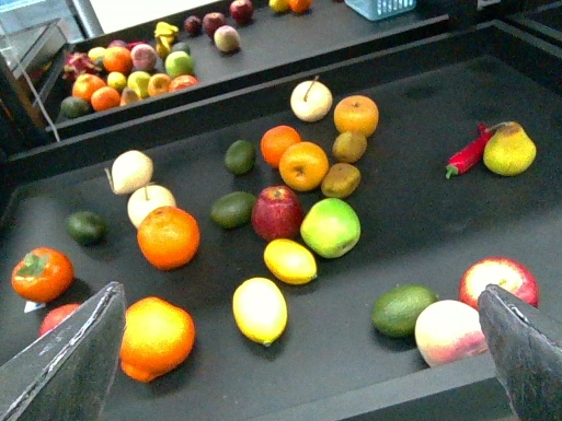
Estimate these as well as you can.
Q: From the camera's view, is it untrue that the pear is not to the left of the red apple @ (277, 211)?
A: no
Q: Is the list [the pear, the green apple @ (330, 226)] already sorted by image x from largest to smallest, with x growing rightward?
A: yes
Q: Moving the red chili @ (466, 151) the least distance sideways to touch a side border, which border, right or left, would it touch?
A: right
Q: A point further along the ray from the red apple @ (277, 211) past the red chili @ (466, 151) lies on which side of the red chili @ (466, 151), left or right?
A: right
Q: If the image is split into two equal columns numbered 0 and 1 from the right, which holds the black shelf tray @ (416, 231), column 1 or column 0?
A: column 0
